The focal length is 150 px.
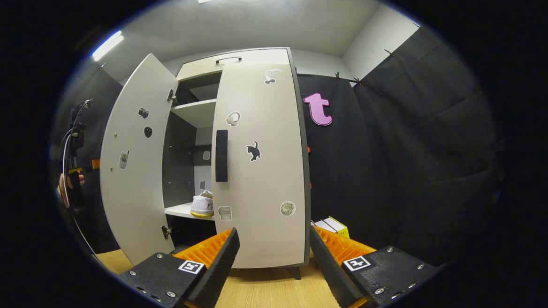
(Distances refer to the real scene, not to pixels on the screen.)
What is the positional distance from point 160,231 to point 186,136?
50.4cm

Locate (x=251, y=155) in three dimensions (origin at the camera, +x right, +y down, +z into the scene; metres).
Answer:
(-0.065, 0.005, 0.433)

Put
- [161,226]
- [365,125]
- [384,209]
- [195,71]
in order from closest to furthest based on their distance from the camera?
[161,226]
[195,71]
[384,209]
[365,125]

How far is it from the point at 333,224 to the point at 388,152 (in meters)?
0.650

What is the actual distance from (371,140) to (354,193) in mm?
429

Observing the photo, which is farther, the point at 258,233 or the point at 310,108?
the point at 310,108

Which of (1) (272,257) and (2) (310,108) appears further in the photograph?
(2) (310,108)

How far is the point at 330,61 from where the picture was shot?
5.344 feet

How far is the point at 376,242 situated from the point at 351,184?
517 mm

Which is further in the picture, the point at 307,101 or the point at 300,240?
the point at 307,101

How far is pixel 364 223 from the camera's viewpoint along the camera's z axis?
2.492 ft

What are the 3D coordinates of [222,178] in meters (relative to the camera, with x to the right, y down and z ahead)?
(-0.143, 0.077, 0.391)

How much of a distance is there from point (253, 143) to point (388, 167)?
839 mm

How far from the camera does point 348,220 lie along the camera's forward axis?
0.780 m

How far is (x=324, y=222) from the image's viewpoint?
522mm

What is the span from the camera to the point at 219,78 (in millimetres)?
565

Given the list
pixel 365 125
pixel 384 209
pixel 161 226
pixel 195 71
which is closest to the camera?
pixel 161 226

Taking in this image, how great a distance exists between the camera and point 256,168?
1.398 ft

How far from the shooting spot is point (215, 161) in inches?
15.91

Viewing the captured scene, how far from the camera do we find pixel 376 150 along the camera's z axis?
83.9 cm

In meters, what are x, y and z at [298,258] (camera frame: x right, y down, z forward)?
(0.080, 0.375, 0.364)

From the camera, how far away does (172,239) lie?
381 millimetres

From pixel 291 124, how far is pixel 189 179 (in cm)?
56.4
